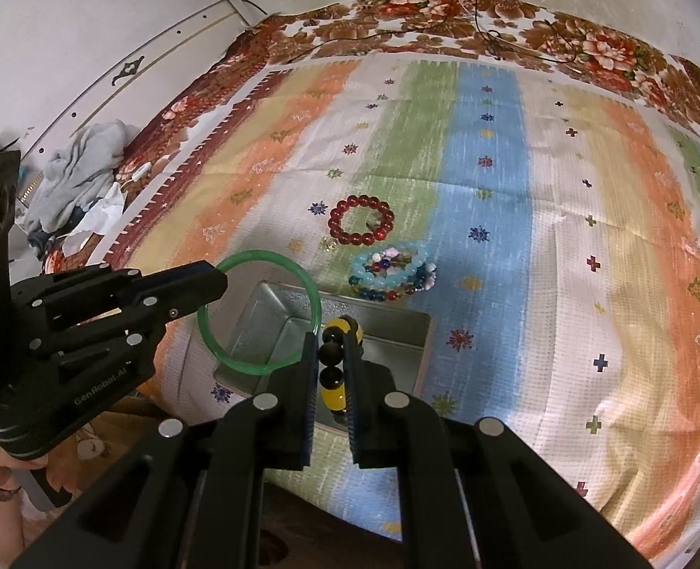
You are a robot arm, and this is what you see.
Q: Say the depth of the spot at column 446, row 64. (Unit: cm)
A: I'd estimate 49.5 centimeters.
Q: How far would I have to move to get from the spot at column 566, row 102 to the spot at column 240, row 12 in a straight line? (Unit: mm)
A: ~1249 millimeters
